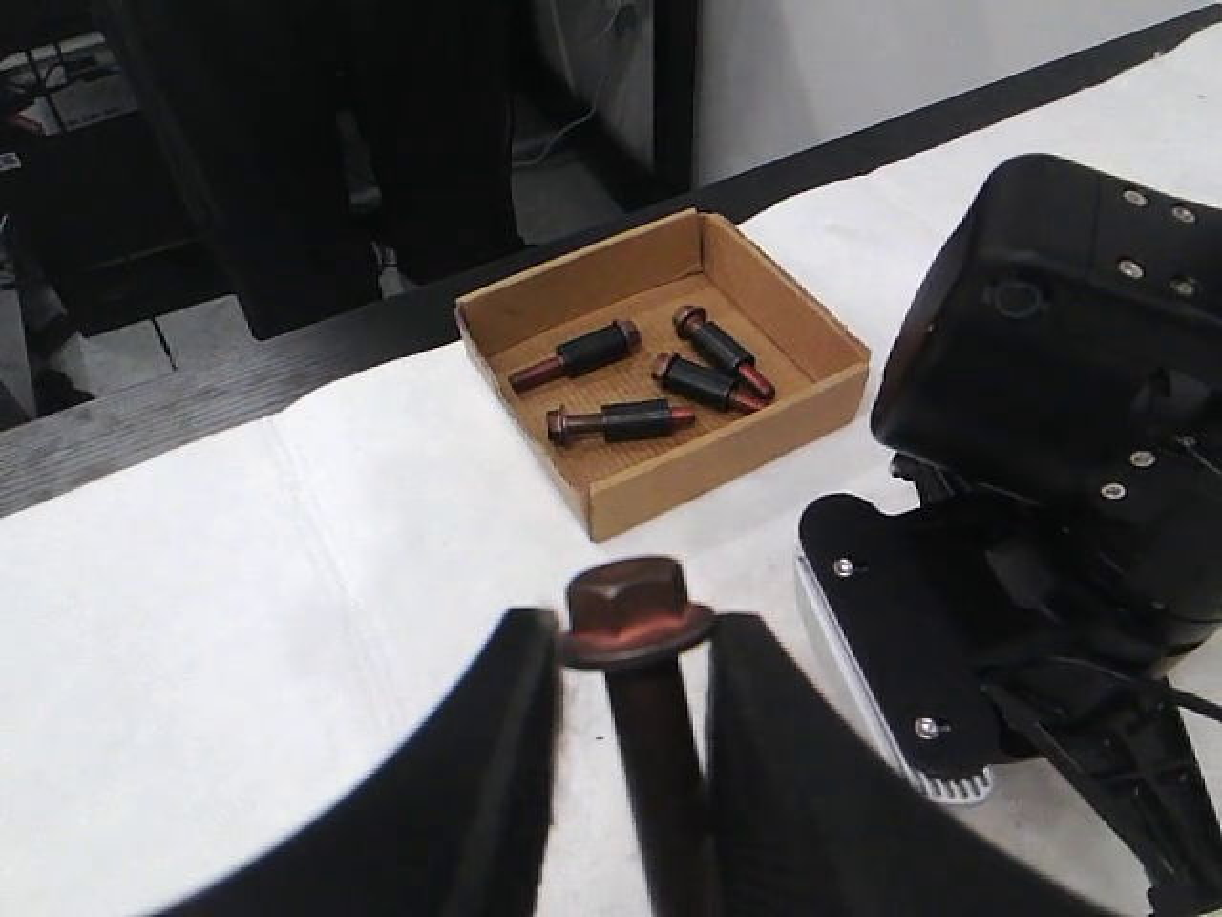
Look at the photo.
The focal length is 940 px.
Looking at the picture, what's the actual width of the cardboard box, in cm? Leave out the unit.
16.5

Tell me: the cardboard box or the copper bolt, which is nearer the camera?
copper bolt

What's the straight distance from the cardboard box at pixel [716, 469] over to the copper bolt at pixel [625, 616], in cm? Leave out the unit.
32.0

